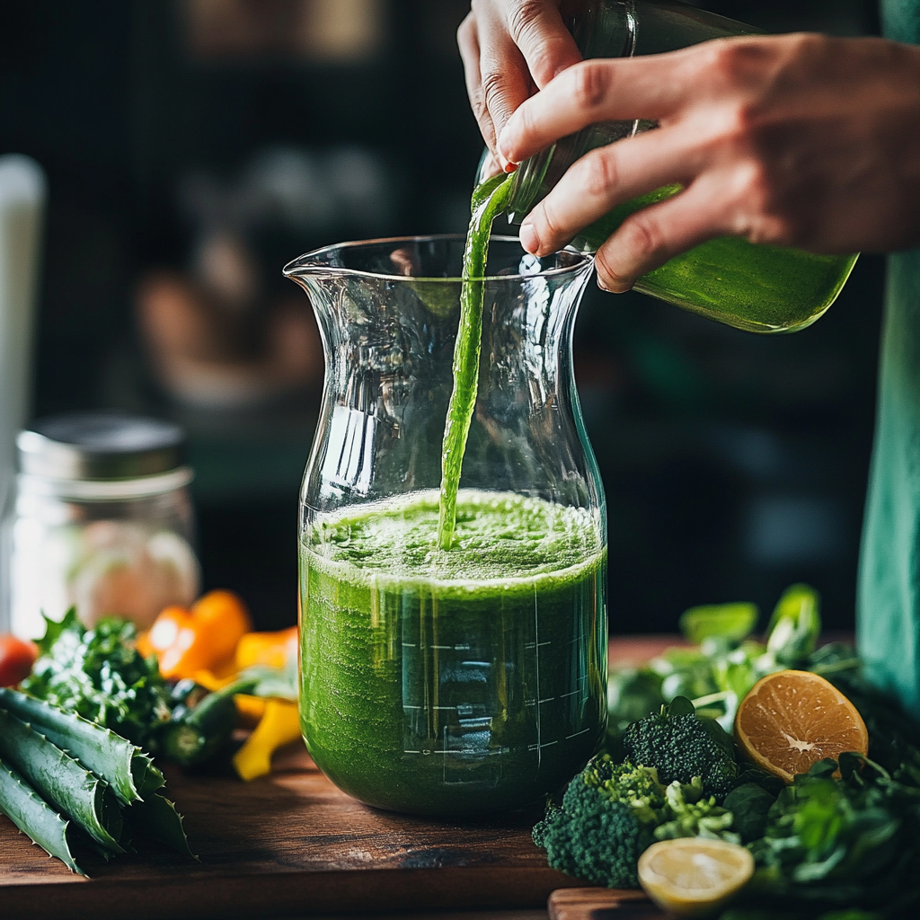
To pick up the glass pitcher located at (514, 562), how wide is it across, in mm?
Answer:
About 116 mm.
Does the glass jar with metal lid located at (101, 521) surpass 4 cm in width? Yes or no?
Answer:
Yes.
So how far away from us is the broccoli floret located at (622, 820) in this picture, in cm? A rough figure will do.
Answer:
About 61 cm.
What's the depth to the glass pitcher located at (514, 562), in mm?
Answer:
About 636 mm.
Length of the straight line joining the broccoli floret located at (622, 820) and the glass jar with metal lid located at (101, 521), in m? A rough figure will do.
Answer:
About 0.38 m.
